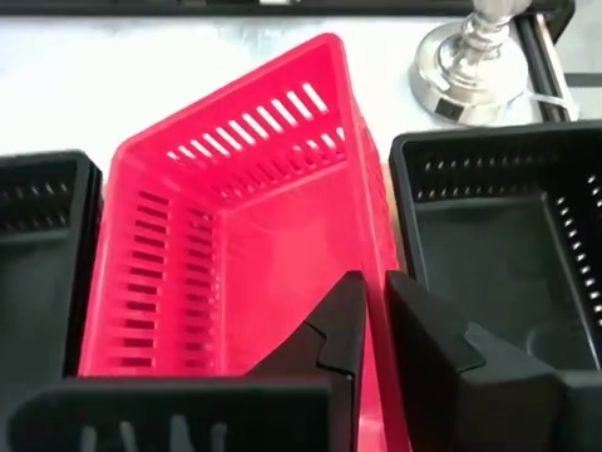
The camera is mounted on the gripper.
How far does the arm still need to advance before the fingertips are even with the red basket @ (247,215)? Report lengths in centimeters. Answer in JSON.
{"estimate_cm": 11.6}
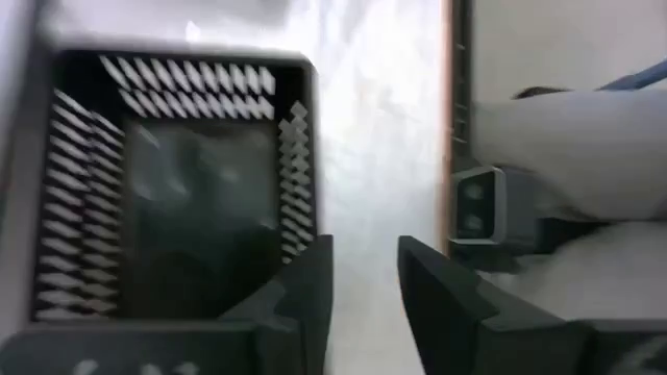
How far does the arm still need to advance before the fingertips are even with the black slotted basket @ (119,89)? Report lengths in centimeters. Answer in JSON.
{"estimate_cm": 8.9}
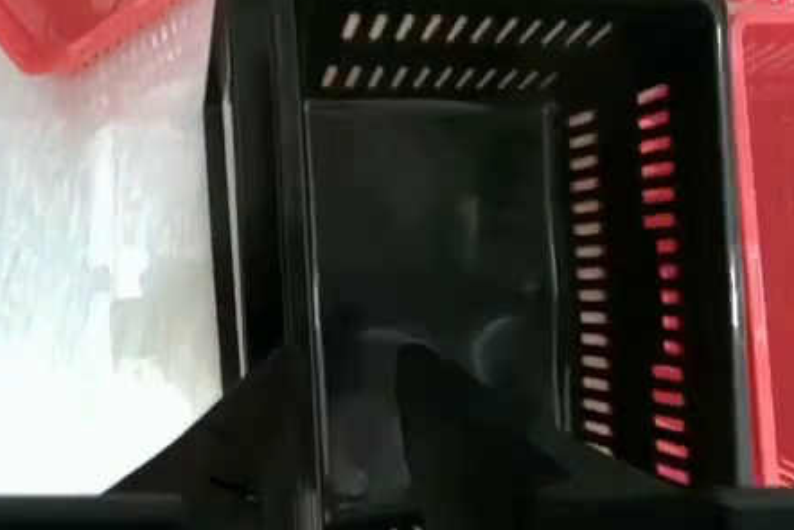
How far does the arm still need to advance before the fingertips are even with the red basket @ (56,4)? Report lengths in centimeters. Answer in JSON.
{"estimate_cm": 24.2}
